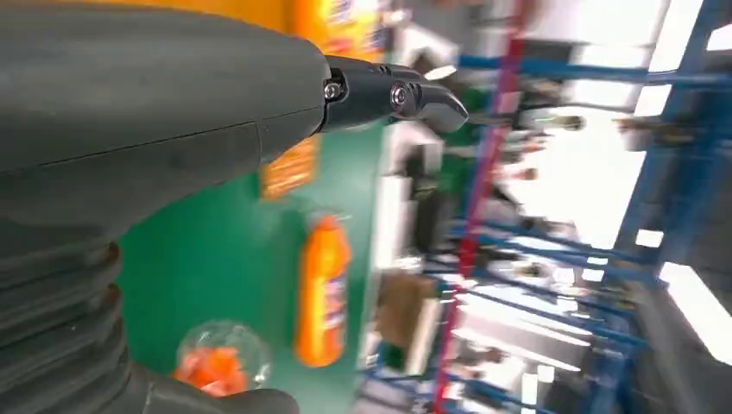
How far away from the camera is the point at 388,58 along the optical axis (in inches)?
31.08
